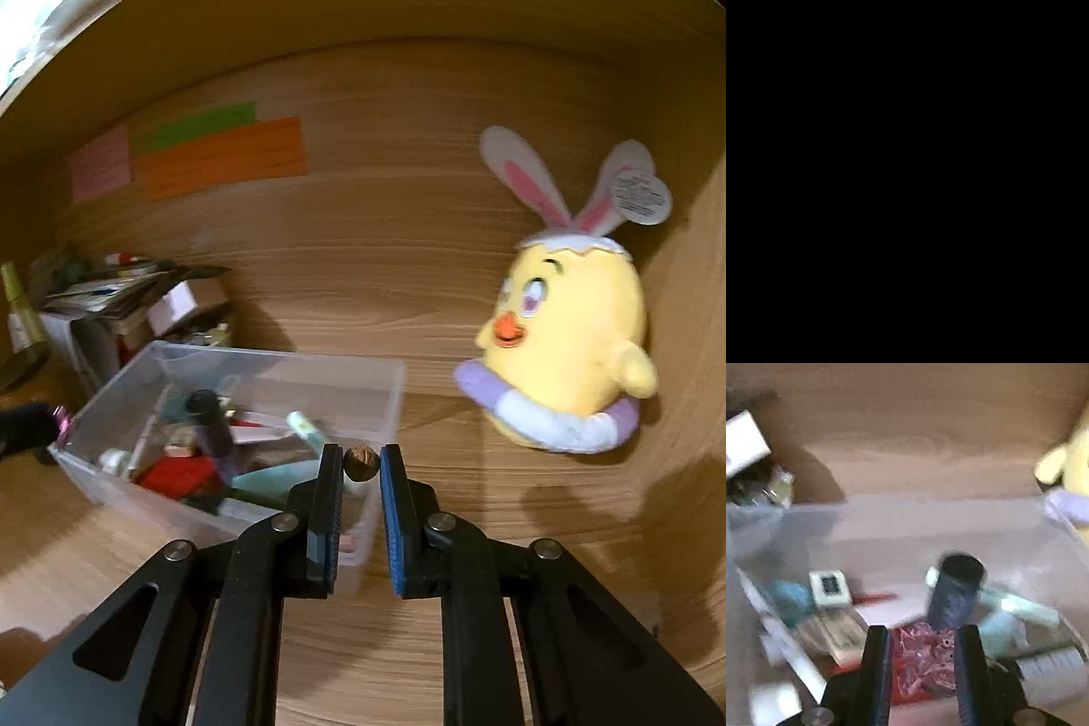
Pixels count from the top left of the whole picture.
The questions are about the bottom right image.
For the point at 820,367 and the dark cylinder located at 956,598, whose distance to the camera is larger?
point at 820,367
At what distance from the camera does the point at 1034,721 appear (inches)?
3.0
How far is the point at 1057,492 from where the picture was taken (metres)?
0.402
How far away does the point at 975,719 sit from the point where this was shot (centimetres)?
8.1
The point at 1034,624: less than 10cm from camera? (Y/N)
N
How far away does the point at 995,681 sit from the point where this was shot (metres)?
0.092
